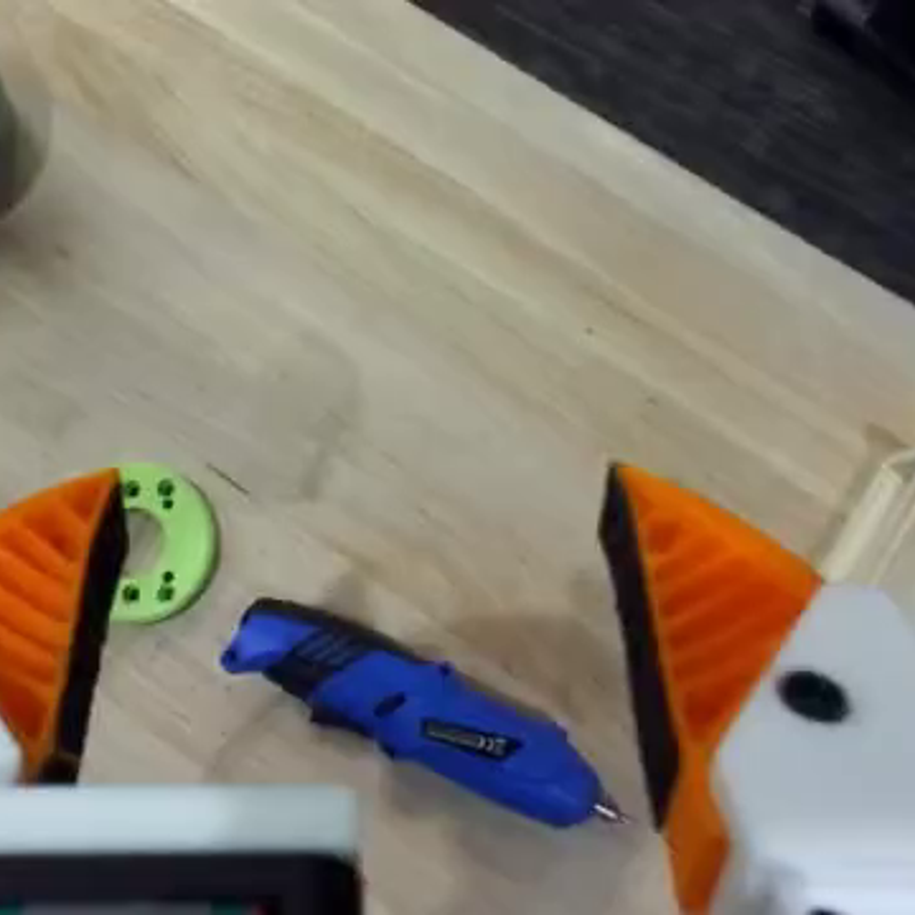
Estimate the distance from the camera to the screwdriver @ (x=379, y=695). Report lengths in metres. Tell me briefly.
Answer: 0.472 meters from the camera.
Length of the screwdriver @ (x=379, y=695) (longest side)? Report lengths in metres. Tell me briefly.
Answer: Best guess, 0.203 meters.
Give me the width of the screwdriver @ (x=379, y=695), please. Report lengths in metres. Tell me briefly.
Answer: It's about 0.050 meters across.
